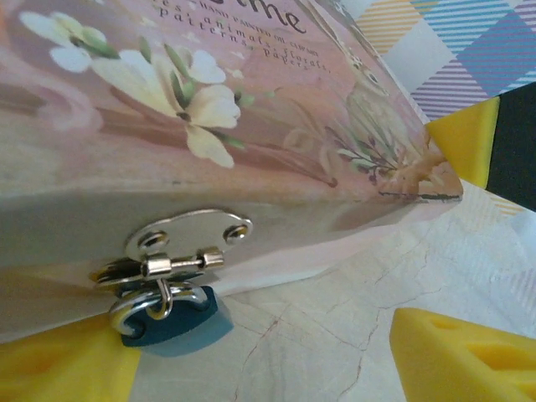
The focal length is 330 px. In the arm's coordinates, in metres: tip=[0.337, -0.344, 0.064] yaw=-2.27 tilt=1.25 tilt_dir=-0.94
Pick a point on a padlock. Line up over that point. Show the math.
Padlock: at (180, 327)
Spot straight below the gripper: (195, 363)
Error right in the image ~ -0.025 m
Error up in the image ~ -0.006 m (as if seen from straight overhead; perspective puts the point's pixel above the landing spot)
Image right, in the arm's axes = (cos(yaw), sin(yaw)) = (cos(-2.27), sin(-2.27)) = (-0.644, -0.765)
Image up, in the arm's axes = (-sin(yaw), cos(yaw)) = (0.765, -0.644)
Move = error right * image right + error up * image up = -0.025 * (-0.644, -0.765) + (-0.006) * (0.765, -0.644) = (0.012, 0.023) m
Goal = tip + move = (0.337, -0.344) + (0.012, 0.023) = (0.349, -0.321) m
Length of the move = sqrt(0.012**2 + 0.023**2) = 0.026 m
Lined up to begin with (within 0.02 m)? 0.026 >= 0.02, so no
